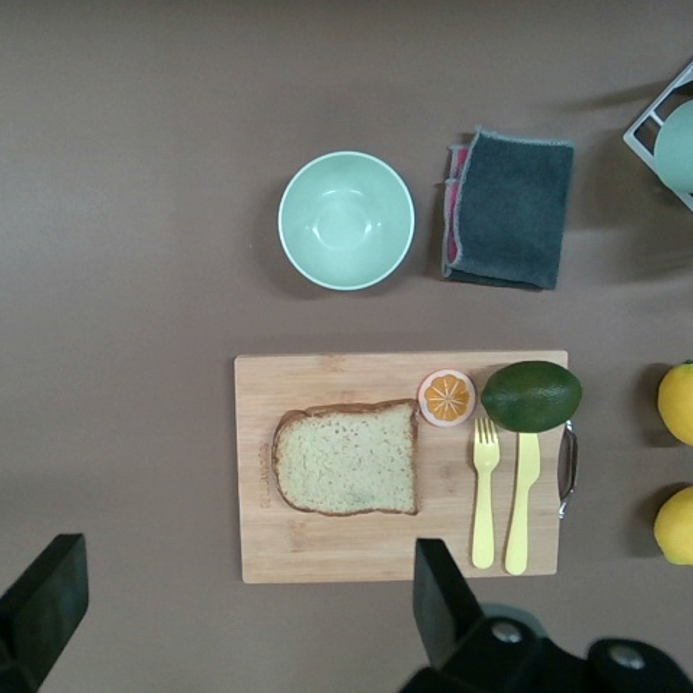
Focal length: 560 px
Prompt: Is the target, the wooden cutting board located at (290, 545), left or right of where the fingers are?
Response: right

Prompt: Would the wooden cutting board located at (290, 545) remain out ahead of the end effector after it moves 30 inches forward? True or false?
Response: false

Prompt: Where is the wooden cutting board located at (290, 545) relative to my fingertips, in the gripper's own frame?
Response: right by 0.5 inches, then down by 7.5 inches, then forward by 15.5 inches

